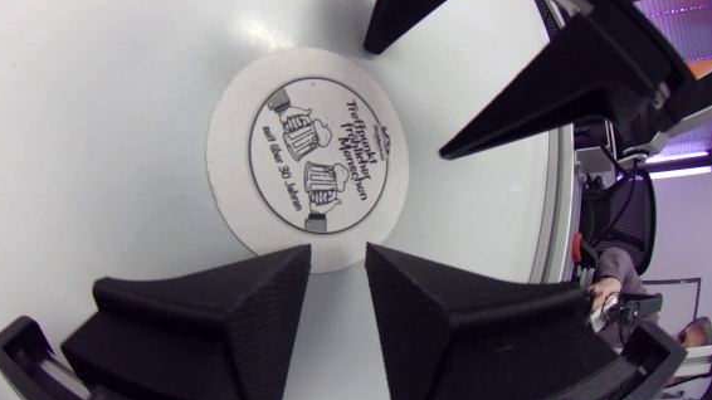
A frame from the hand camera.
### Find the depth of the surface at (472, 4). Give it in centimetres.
roughly 22.8 cm

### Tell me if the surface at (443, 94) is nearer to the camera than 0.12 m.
no

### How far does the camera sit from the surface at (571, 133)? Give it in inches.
roughly 12.0 in

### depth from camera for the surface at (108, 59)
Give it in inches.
roughly 2.7 in

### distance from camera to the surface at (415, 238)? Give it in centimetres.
roughly 15.9 cm

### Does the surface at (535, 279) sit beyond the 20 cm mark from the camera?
yes

